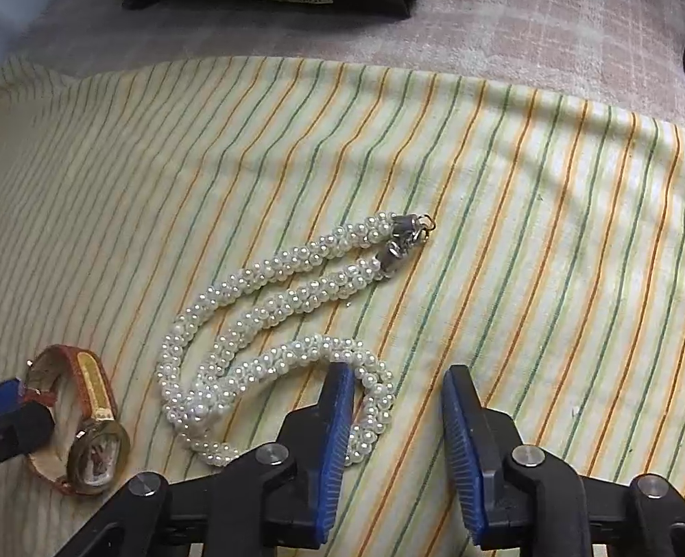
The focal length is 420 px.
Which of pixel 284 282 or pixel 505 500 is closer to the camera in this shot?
pixel 505 500

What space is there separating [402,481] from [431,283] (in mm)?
60

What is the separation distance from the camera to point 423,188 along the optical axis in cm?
13.4

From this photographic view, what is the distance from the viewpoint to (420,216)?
13.0cm

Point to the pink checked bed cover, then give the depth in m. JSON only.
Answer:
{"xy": [560, 7], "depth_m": 0.147}

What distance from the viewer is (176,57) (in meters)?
0.189

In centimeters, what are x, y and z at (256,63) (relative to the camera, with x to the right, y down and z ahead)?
(-4.0, -9.4, 16.7)

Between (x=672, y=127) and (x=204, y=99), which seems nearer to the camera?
(x=672, y=127)

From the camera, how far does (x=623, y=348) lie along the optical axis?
0.105m

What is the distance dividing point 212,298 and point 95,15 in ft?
0.910

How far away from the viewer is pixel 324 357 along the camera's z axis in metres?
0.128

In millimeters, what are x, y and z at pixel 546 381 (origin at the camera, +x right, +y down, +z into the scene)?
(58, 30, 109)

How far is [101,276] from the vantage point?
0.521 ft

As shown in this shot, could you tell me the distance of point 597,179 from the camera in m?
0.119

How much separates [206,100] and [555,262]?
155mm

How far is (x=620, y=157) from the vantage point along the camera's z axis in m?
0.117

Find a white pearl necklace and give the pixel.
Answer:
(302, 350)

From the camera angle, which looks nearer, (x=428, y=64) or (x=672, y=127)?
(x=672, y=127)

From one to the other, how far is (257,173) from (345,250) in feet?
0.154
